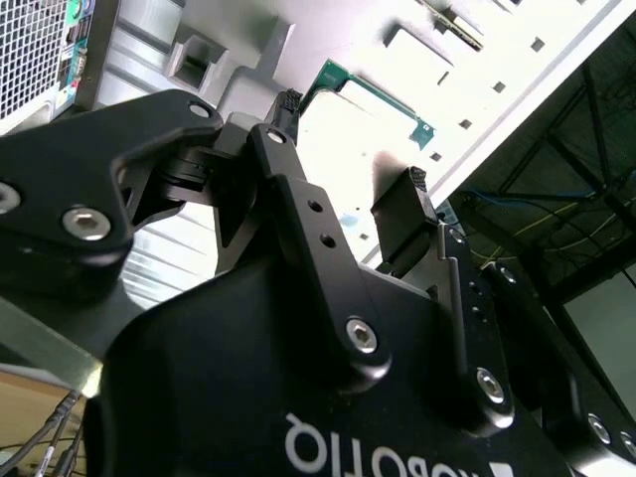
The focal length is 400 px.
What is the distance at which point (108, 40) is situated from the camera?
0.298 m

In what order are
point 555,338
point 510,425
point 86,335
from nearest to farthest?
point 86,335 → point 510,425 → point 555,338

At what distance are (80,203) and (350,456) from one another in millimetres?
60

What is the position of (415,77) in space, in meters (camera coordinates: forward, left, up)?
(0.317, -0.081, 0.129)

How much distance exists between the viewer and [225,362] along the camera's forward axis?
0.062 meters

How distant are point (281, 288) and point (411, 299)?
36mm

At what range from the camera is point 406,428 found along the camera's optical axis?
69 millimetres

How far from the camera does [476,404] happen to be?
0.072 meters

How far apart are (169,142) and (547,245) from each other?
173.4cm

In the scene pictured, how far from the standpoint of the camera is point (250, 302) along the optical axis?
0.073 metres

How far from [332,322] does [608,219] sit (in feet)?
5.791

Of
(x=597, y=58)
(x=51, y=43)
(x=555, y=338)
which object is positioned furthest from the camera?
(x=597, y=58)

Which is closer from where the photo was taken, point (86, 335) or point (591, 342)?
point (86, 335)

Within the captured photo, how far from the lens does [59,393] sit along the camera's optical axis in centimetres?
93.7

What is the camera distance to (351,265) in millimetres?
82

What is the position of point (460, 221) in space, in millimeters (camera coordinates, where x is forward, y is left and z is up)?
(1443, -531, 59)

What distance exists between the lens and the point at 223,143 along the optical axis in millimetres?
111

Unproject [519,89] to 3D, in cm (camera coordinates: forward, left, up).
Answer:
(33.7, -17.6, 12.7)

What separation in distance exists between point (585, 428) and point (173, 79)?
1.019ft

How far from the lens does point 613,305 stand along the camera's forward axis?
3.844ft

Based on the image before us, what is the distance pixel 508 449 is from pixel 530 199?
4.042 feet

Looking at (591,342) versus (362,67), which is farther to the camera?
(591,342)

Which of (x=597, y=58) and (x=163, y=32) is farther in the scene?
(x=597, y=58)
